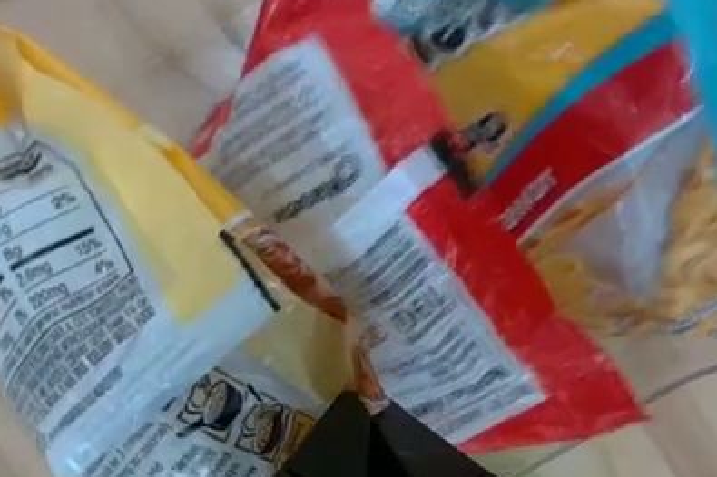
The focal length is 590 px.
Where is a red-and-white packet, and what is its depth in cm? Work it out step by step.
Position in the image: (422, 263)
Endpoints: (254, 34), (531, 443)
Span in pixels = √((531 - 254)² + (443 - 34)²) = 494 px
Actual span ≈ 10.4 cm
Distance from the camera = focal length · actual span / span in pixels = 590 · 10.4 / 494 = 12.4 cm
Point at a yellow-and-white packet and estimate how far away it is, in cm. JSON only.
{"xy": [58, 263], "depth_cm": 10.9}
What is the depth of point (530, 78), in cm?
12.3
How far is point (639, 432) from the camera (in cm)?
26.3
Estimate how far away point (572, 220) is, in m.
0.135
